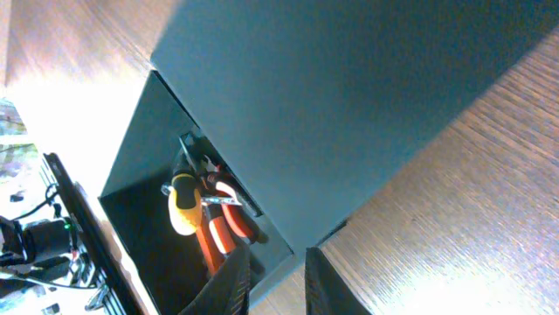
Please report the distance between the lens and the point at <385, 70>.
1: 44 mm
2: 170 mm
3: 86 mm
2
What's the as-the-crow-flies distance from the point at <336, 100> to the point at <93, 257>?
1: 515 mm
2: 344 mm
1
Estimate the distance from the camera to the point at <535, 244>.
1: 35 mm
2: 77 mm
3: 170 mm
3
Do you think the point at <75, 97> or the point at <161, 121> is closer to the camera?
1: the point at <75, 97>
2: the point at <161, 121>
2
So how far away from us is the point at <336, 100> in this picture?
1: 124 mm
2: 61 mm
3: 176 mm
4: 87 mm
3
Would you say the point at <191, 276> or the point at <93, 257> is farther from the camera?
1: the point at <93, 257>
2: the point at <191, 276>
1
